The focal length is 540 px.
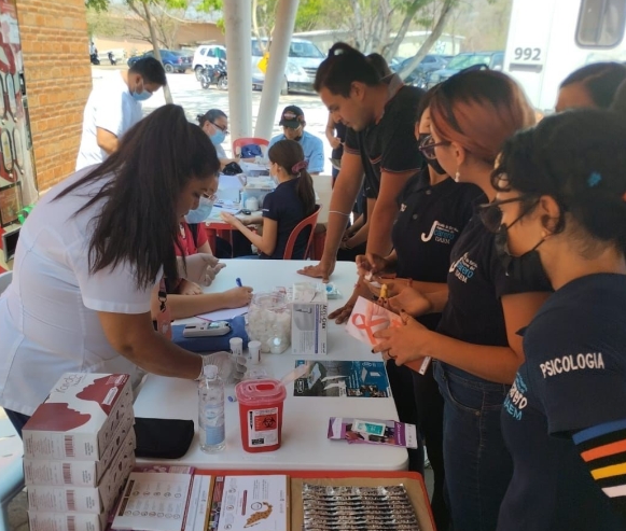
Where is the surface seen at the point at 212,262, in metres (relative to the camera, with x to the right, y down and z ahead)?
(-0.41, -0.01, 2.21)

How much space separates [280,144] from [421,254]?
185 centimetres

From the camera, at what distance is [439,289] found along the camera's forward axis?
62.5 inches

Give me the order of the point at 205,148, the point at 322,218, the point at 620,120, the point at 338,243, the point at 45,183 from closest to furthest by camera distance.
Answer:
the point at 620,120 < the point at 205,148 < the point at 338,243 < the point at 322,218 < the point at 45,183

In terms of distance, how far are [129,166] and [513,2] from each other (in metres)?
5.33

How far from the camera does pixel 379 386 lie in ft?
4.84

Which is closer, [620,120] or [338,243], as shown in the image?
[620,120]

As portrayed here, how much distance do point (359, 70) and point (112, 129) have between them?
99.0 inches

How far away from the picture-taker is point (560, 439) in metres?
0.88

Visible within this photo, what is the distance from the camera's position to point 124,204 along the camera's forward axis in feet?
3.90

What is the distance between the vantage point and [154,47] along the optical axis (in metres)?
8.18

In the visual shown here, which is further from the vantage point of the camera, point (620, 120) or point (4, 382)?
point (4, 382)

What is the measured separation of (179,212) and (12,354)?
1.74ft

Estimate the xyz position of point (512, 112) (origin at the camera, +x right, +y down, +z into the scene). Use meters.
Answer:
(0.45, -0.35, 1.24)

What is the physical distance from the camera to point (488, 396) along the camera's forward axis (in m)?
1.21

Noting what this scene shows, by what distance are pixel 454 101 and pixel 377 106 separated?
92cm

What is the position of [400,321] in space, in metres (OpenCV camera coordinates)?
(0.23, 0.15, 1.42)

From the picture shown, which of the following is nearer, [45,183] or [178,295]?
[178,295]

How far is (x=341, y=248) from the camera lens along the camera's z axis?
2966 mm

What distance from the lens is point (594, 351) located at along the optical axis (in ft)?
2.32

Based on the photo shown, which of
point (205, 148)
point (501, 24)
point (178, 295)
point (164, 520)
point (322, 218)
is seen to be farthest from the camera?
point (501, 24)

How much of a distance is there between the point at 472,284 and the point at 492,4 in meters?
6.22

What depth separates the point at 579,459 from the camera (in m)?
0.89
